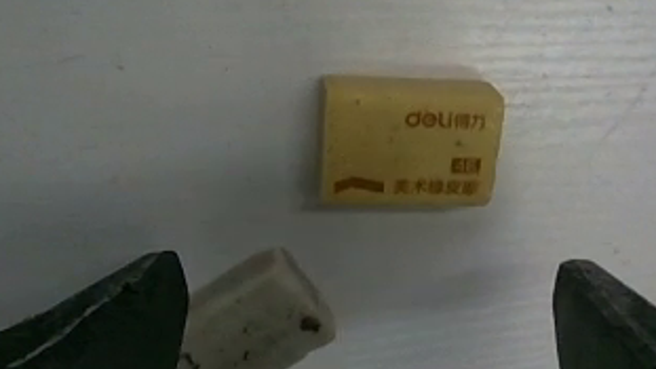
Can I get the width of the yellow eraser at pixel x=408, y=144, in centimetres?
3.3
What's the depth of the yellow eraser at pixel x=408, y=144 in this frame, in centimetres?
14.9
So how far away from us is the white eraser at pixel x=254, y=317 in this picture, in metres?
0.158
